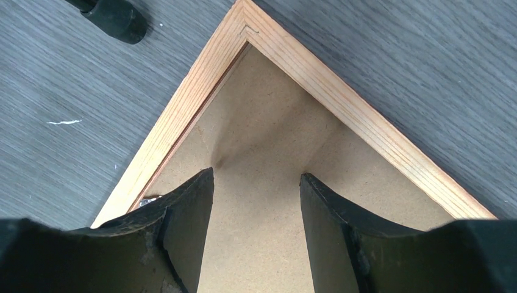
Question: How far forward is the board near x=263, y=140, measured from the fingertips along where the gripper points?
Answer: about 1.9 centimeters

